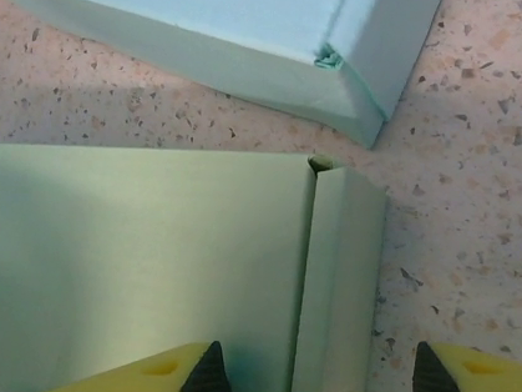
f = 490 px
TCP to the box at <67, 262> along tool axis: 27 mm
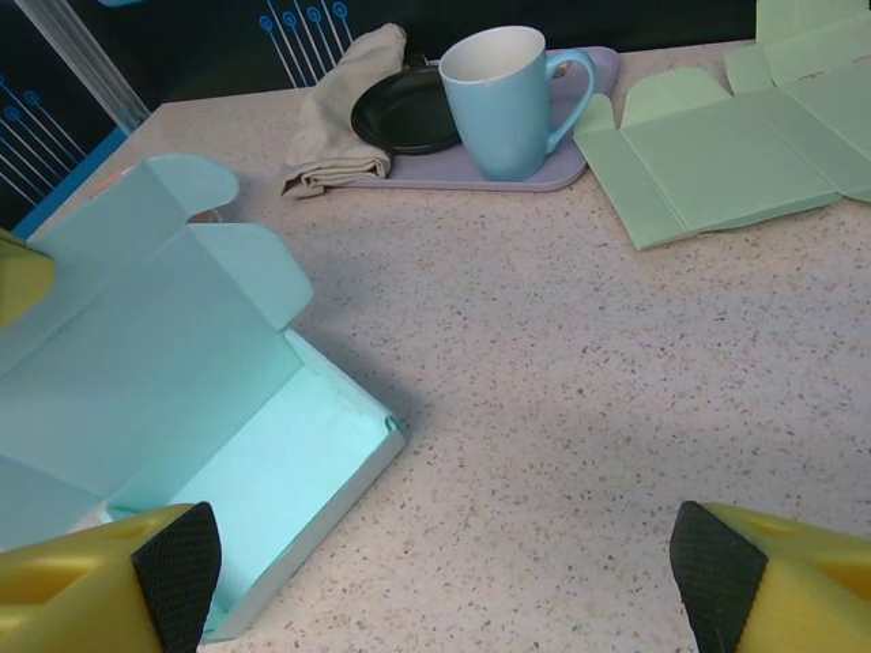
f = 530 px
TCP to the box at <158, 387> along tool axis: 196 mm
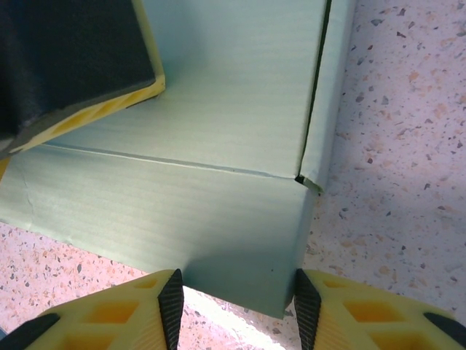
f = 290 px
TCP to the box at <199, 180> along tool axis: 21 mm
